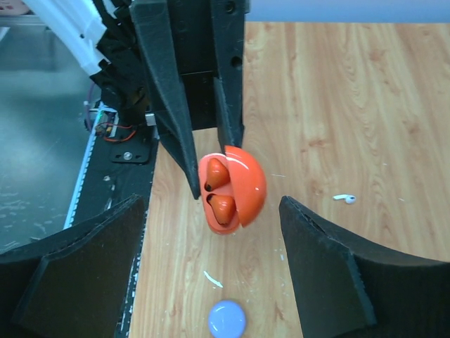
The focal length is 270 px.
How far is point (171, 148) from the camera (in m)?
0.211
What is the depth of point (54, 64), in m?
0.584
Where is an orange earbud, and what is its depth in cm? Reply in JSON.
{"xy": [218, 175], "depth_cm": 15.6}
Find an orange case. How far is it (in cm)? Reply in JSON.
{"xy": [247, 186], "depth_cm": 14.3}
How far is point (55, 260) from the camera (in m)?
0.070
